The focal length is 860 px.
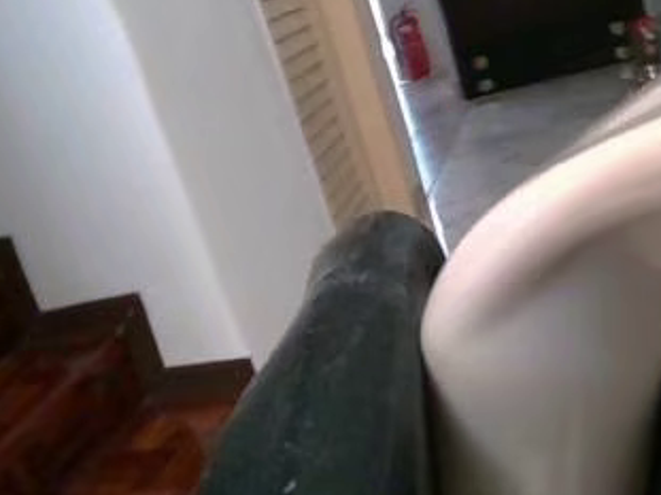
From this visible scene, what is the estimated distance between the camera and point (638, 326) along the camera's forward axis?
61 millimetres

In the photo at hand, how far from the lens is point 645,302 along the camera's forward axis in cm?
6.0

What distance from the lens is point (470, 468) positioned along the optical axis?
7.1 cm

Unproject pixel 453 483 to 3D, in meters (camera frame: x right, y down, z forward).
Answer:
(0.011, 0.020, 0.072)

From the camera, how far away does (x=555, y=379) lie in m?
0.063

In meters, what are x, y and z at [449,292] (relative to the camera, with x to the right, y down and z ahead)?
(0.009, 0.003, 0.065)

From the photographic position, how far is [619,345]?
0.062m

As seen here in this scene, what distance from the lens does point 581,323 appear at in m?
0.060

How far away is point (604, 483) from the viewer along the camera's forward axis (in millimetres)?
71

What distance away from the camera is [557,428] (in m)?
0.066

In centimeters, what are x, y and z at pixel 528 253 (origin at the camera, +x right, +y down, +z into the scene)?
(1.4, 0.0, 5.8)

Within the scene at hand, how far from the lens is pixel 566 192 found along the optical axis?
0.055m
